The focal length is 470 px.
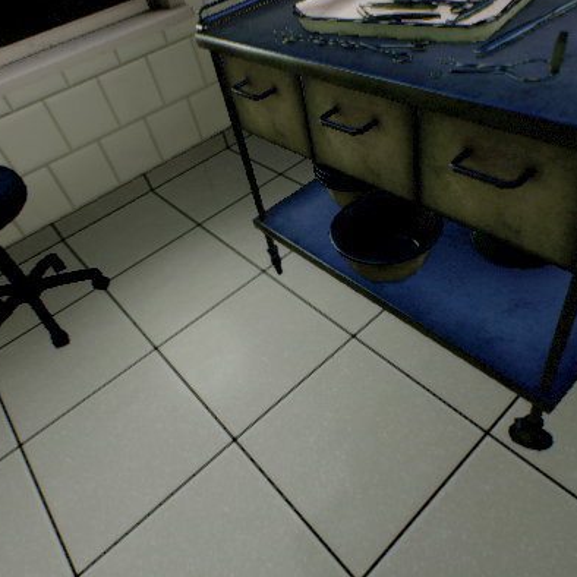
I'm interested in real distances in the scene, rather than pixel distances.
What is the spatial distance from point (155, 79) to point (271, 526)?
2007 mm

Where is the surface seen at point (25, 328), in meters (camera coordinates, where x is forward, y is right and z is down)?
(1.92, -1.05, 0.16)

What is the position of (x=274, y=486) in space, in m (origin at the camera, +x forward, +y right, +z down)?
(1.28, -0.03, 0.53)

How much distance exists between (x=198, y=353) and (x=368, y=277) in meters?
0.68

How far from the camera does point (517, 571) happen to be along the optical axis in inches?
40.7

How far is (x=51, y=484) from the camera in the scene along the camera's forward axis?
4.66ft

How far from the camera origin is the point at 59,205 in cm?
225

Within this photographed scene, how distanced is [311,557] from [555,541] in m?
0.56

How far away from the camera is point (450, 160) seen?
853 millimetres

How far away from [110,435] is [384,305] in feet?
3.07

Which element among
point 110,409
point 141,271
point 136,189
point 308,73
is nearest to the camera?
point 308,73

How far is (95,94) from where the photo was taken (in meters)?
2.12

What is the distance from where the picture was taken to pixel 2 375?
5.80 ft

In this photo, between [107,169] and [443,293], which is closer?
[443,293]

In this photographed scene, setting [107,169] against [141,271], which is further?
[107,169]

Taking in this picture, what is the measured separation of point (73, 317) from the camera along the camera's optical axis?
6.29 ft

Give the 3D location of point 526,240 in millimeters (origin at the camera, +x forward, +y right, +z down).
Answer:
(826, 430, -87)

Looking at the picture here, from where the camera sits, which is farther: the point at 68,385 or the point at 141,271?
the point at 141,271

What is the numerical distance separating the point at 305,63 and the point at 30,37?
5.29ft

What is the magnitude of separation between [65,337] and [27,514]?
2.05 feet

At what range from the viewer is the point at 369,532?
45.3 inches

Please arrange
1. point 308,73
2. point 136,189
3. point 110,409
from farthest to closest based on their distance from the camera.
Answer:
point 136,189, point 110,409, point 308,73

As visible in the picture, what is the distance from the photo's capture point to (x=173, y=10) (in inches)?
83.5
